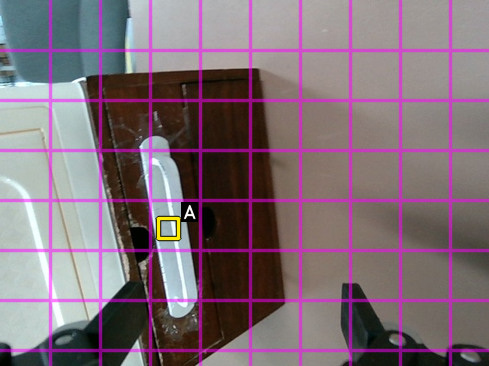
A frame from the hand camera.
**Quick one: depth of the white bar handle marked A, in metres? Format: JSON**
{"estimate_m": 0.354}

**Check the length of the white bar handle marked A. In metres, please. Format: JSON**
{"estimate_m": 0.208}

